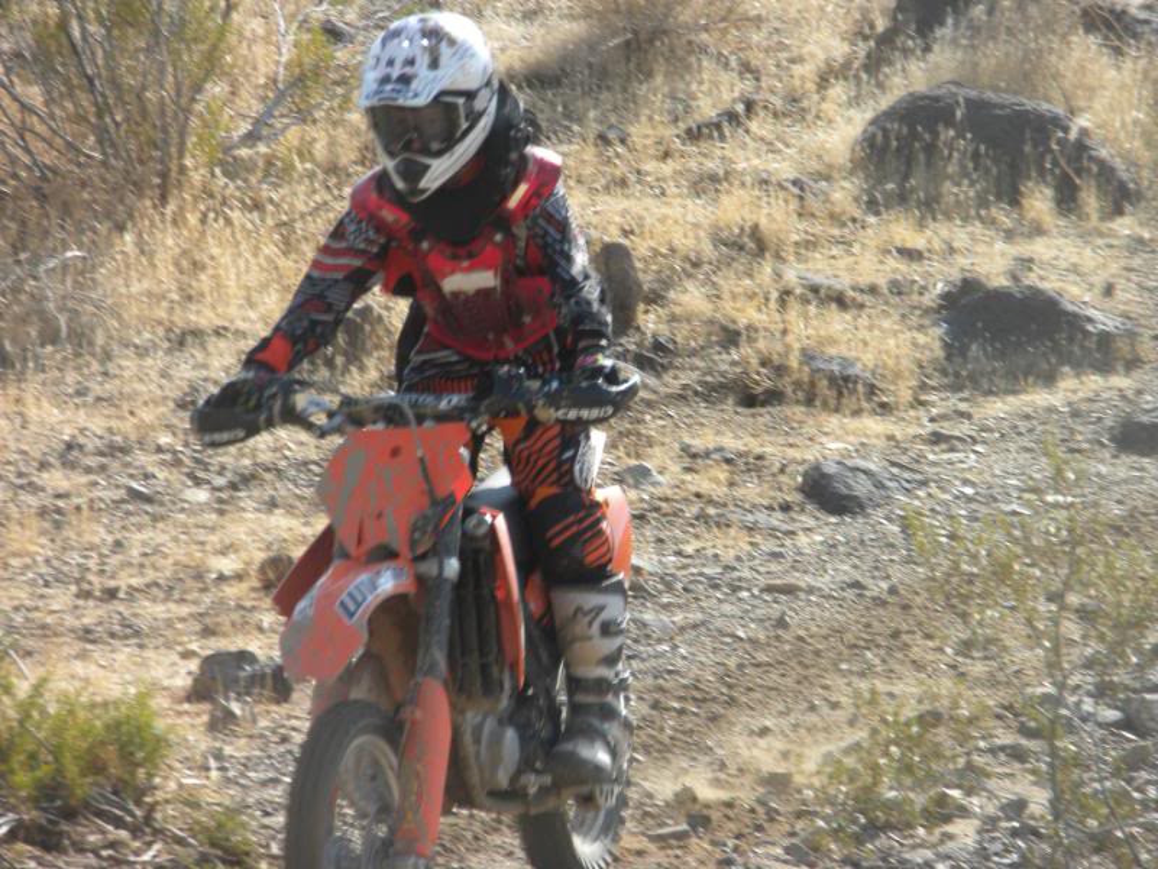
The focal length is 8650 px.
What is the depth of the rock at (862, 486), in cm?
2250.0
